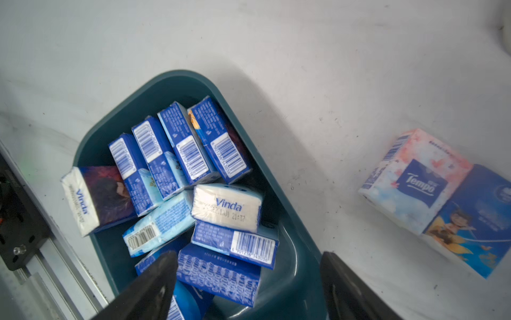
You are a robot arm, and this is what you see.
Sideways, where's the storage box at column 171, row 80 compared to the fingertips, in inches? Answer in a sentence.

The left/right gap between the gripper fingers and the storage box at column 171, row 80 measures 2.9 in left.

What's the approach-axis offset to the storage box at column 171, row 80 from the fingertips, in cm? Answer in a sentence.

Along where the gripper points, the separation between its tips and the storage box at column 171, row 80 is 11.7 cm.

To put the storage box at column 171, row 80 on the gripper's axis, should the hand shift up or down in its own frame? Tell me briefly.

Move the gripper up.

